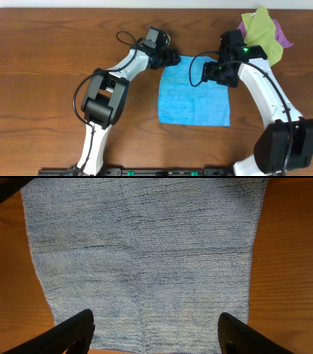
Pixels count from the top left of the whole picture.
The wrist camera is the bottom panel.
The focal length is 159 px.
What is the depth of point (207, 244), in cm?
18.9
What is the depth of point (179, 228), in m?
0.188
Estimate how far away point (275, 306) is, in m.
0.200
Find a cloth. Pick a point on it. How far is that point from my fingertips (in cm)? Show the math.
Where the fingertips would meet: at (154, 323), depth ≈ 9.5 cm
Cloth: at (146, 251), depth ≈ 20.4 cm
Ahead = object depth - fingertip depth = 20.4 - 9.5 = 10.9 cm
Right of the fingertips ≈ -1.1 cm
Down from the fingertips ≈ -5.2 cm
Straight-line distance = √(ahead² + right² + down²) = √(10.9² + (-1.1)² + (-5.2)²) = 12.1 cm
